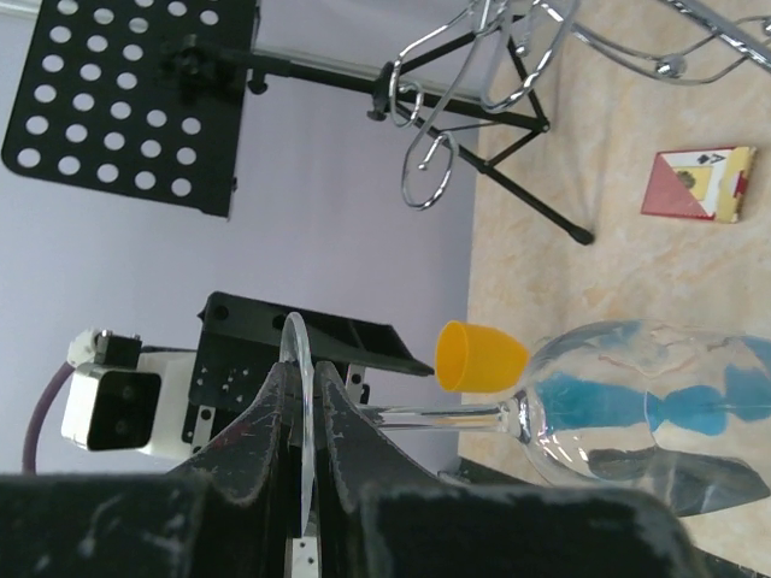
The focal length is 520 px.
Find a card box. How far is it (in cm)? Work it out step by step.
Pixel: (699, 183)
Edges: (649, 175), (746, 186)
Size in pixels = √((746 − 649)² + (186 − 175)²) = 98 px
True size ≈ 9.4 cm
Depth = focal length × true size ÷ size in pixels = 520 × 9.4 ÷ 98 = 49.9 cm
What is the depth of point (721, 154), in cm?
45.9
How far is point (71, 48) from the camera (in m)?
0.635
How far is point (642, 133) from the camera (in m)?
0.581
